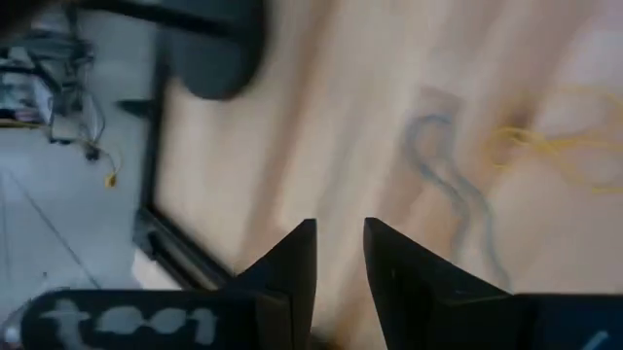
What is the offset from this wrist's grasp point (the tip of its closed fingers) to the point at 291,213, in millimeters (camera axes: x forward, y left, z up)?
(225, 34, -19)

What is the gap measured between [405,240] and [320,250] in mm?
240

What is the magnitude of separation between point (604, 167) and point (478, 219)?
0.078 m

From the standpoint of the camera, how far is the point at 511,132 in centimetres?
21.1

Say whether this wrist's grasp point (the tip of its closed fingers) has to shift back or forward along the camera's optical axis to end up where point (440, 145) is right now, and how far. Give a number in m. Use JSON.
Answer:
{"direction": "forward", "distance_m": 0.129}

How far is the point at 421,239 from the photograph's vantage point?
0.847ft

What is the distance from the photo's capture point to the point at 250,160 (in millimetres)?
358

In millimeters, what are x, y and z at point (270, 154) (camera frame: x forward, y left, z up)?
(339, 47, 26)

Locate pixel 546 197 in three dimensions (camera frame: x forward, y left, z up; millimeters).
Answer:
(205, -153, -13)

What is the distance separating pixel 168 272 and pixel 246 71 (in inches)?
12.84

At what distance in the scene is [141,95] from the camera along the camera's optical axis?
18.11 inches

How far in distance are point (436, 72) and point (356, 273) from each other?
188mm

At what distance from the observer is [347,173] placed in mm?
289

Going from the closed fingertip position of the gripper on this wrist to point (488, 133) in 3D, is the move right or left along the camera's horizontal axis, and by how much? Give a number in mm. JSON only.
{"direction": "right", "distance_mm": 112}

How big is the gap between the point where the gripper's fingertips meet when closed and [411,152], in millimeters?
163

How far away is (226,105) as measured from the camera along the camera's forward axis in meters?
0.367

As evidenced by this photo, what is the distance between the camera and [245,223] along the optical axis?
0.377 m

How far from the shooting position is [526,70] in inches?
7.95

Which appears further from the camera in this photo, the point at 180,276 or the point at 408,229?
the point at 180,276

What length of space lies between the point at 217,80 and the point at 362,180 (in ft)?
0.608

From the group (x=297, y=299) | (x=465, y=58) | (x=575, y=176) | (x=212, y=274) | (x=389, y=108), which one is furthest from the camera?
(x=212, y=274)

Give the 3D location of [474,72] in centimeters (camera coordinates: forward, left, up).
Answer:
(21.9, -11.2, 7.4)

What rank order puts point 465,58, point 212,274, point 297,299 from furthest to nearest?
point 212,274 → point 465,58 → point 297,299

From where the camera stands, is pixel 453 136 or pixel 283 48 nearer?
pixel 453 136

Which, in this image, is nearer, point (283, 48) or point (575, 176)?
point (575, 176)

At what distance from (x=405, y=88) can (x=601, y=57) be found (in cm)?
11.6

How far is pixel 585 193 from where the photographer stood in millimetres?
194
